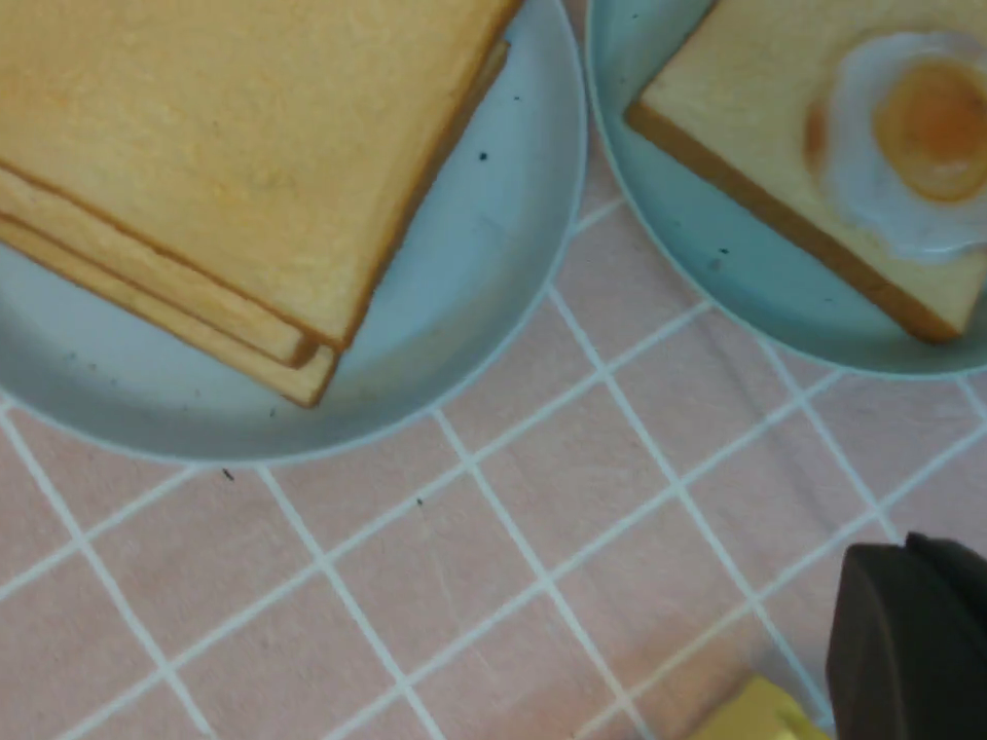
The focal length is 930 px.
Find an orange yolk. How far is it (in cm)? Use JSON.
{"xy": [935, 116], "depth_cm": 27.5}
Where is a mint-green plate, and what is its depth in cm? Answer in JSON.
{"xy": [762, 279], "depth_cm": 28.6}
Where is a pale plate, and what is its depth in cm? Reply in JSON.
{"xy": [89, 368], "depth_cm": 25.5}
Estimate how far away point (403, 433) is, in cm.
26.8
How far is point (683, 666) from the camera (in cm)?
27.2
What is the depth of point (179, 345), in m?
0.259
